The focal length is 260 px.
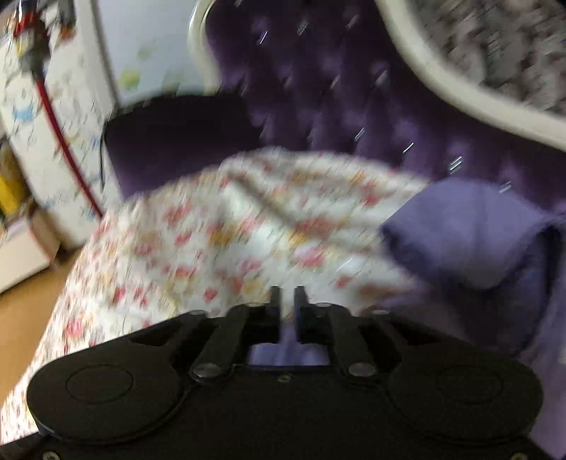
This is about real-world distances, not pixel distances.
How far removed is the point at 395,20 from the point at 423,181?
28.7cm

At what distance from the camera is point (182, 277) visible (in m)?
0.237

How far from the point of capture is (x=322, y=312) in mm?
97

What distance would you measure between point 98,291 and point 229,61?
503 mm

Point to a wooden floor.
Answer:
(25, 311)

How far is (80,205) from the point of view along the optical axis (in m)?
1.016

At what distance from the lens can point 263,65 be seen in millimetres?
461

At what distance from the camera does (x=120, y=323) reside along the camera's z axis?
0.198m

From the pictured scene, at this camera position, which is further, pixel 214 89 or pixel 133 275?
pixel 214 89

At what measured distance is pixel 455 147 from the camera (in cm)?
32.0

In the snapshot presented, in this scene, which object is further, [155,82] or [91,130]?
[91,130]

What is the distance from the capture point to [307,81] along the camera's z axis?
448mm

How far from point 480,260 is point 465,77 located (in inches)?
11.66

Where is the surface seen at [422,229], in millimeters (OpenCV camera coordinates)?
(122, -5, 216)

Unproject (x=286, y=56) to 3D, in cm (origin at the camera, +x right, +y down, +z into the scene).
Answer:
(-0.1, -35.1, 43.4)

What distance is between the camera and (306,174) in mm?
437

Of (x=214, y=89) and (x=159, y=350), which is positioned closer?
(x=159, y=350)

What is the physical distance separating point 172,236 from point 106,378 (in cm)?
27.9
